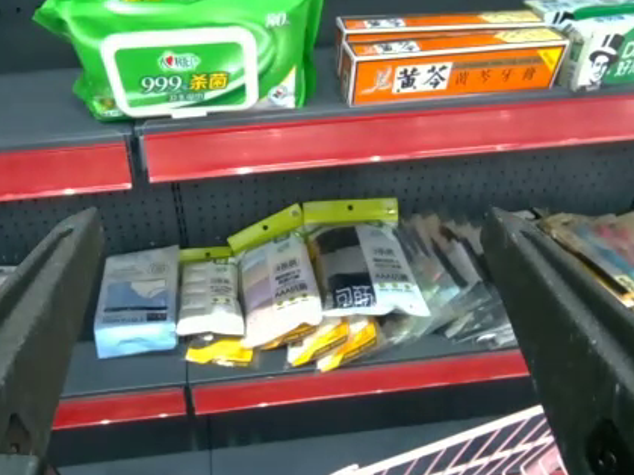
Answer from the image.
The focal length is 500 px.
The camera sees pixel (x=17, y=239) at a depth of eighty centimetres.
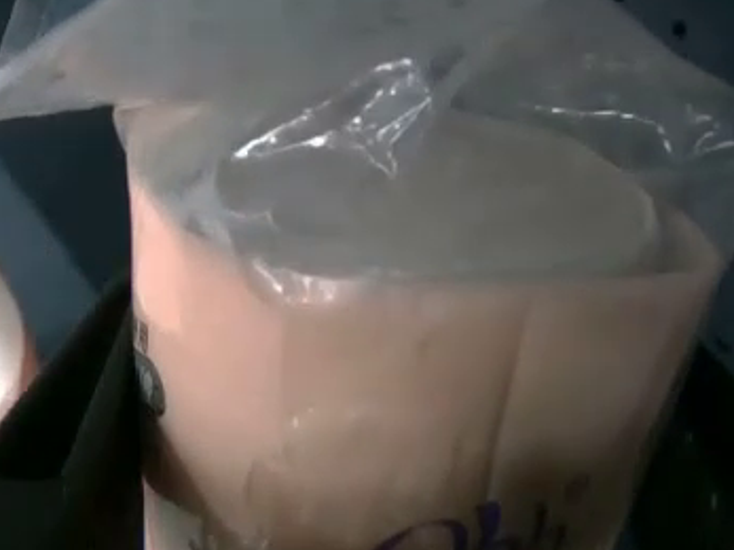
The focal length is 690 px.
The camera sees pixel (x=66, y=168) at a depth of forty-eight centimetres.
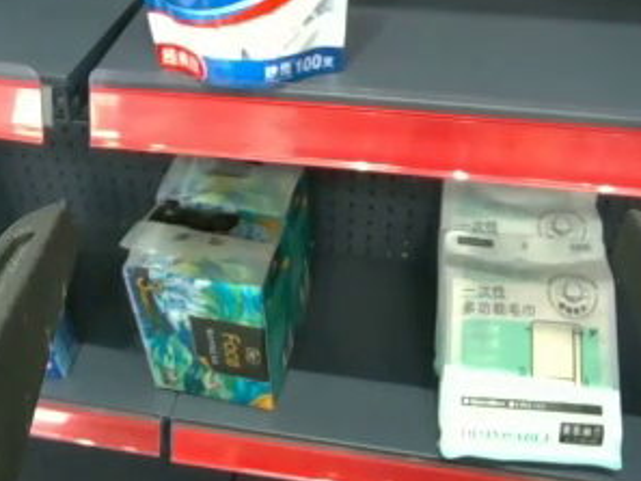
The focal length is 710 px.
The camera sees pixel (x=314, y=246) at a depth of ninety centimetres.
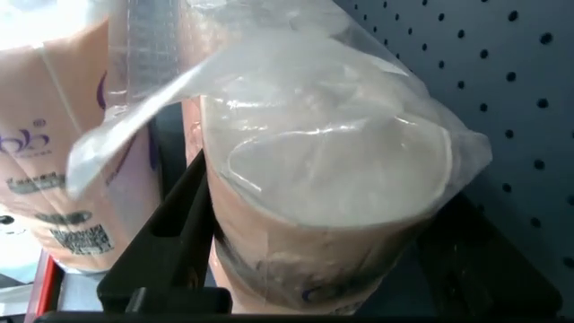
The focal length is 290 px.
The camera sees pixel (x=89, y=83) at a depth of twelve centimetres.
